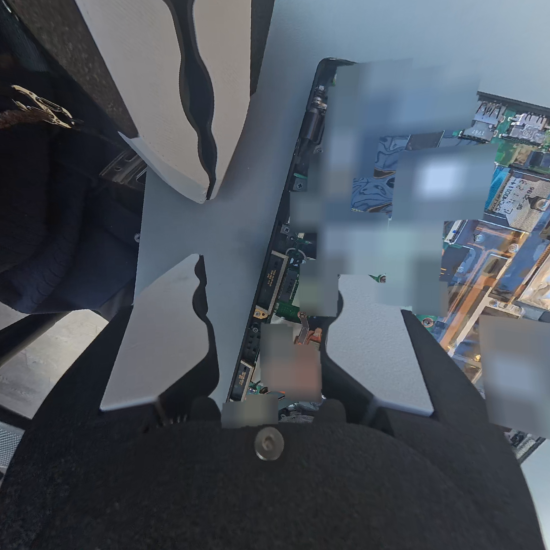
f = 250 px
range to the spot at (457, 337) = 15.8 cm.
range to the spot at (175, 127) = 9.6 cm.
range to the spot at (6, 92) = 13.2 cm.
